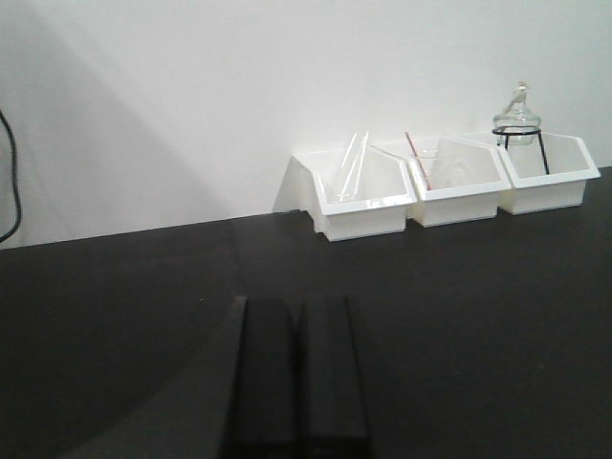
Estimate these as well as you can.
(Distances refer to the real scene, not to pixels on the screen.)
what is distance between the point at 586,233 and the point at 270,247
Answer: ~464 mm
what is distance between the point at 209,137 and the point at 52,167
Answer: ~278 mm
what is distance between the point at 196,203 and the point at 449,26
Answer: ~584 mm
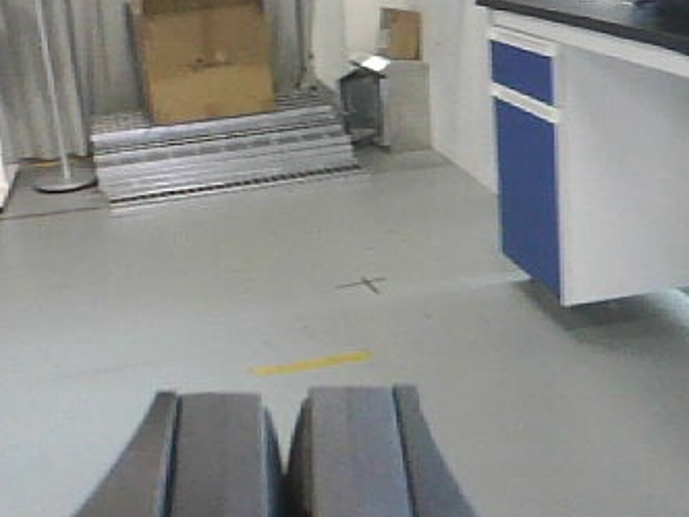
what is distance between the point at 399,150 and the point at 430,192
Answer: ~622 mm
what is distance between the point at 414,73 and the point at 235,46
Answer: ~722 mm
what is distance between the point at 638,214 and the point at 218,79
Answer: ~2089 mm
